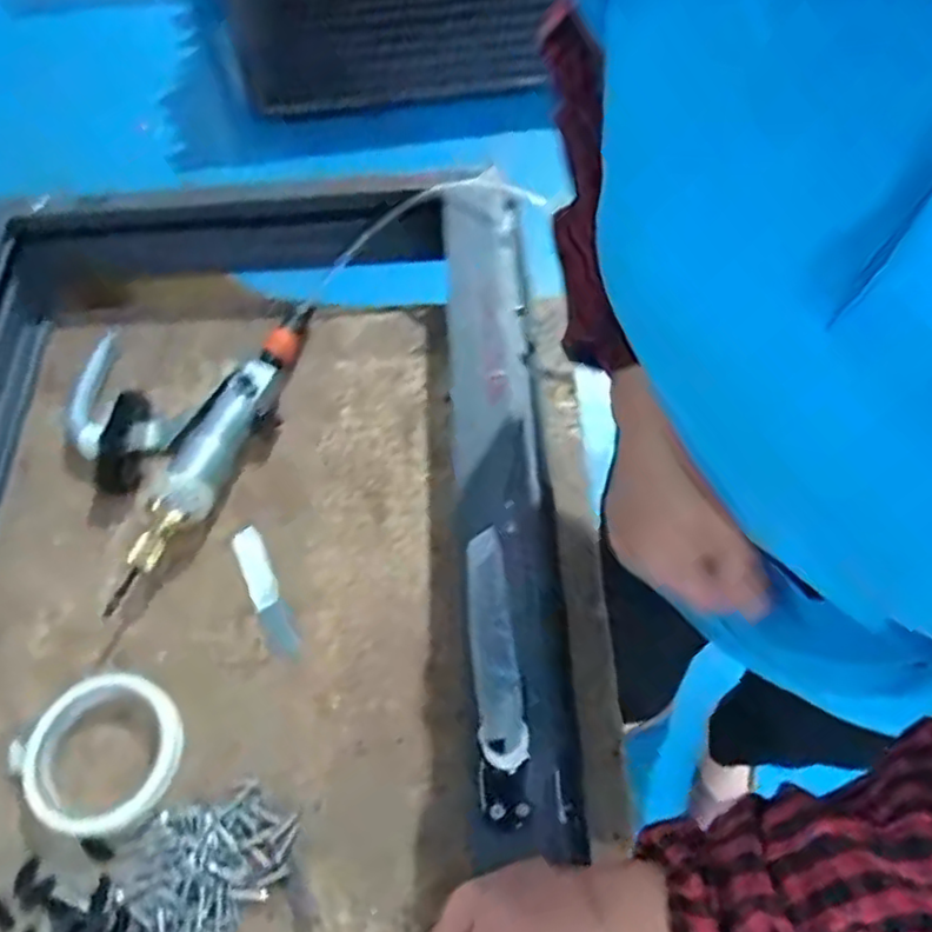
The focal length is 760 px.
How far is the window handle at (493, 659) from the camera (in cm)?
40.4
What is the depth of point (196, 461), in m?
0.579
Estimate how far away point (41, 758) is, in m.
0.484
